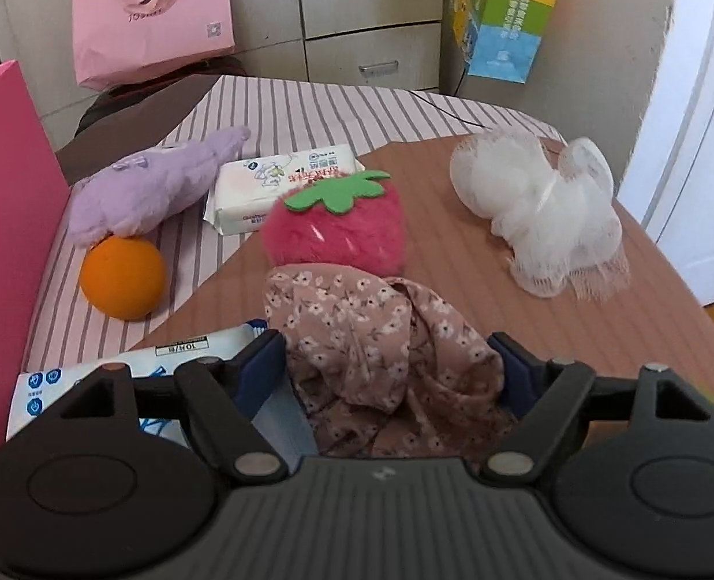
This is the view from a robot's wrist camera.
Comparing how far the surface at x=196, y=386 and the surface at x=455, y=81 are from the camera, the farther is the surface at x=455, y=81.
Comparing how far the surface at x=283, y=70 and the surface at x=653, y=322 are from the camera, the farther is the surface at x=283, y=70.
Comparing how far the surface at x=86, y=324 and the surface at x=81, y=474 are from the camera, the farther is the surface at x=86, y=324.
